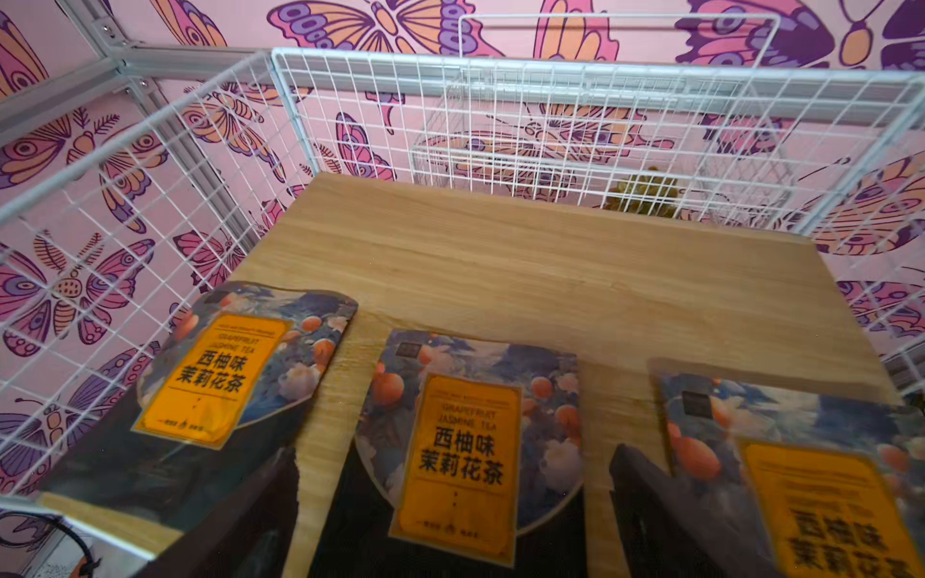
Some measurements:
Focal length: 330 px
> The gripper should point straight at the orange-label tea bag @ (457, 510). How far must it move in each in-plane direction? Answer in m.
0.000 meters to the right / 0.017 meters down.
